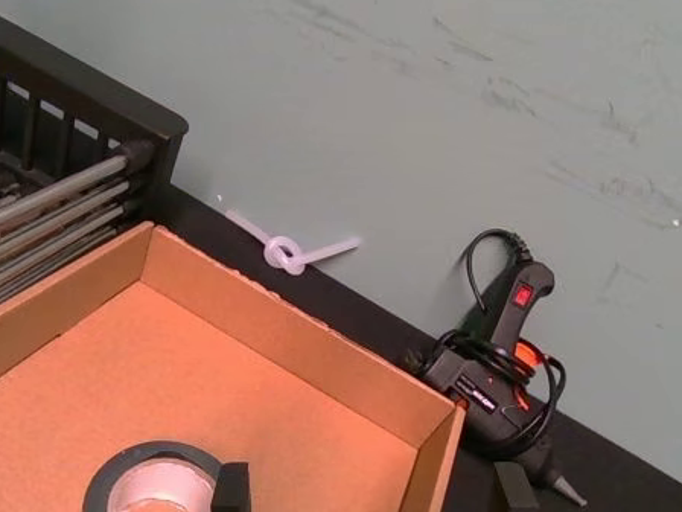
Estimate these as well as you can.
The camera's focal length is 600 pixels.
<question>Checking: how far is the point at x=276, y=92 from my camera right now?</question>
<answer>394mm.</answer>
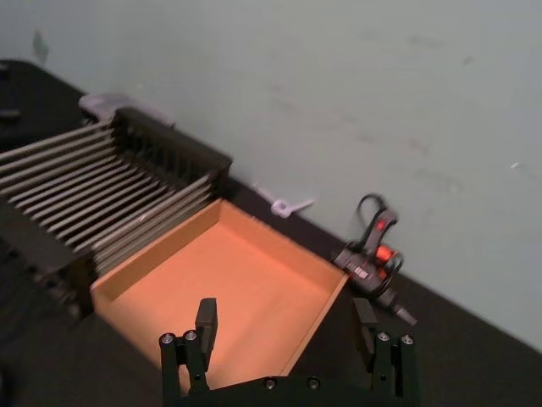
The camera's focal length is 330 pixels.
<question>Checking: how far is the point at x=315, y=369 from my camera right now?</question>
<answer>344mm.</answer>
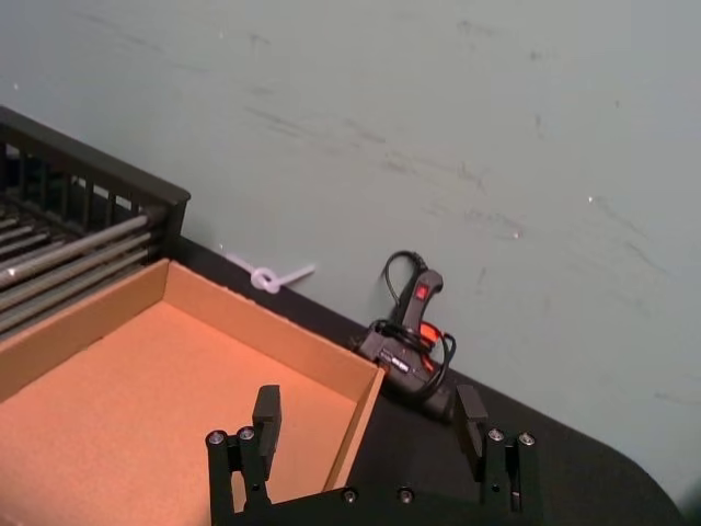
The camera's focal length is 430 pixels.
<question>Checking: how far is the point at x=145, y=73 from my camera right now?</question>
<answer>423mm.</answer>
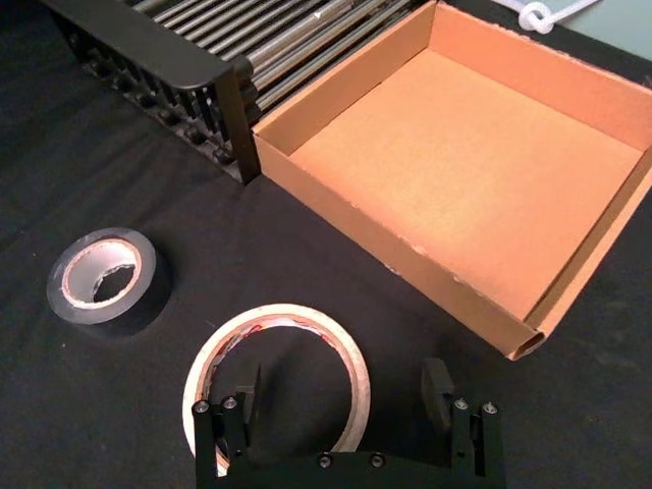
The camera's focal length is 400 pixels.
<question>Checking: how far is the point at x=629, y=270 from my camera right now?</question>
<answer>235mm.</answer>
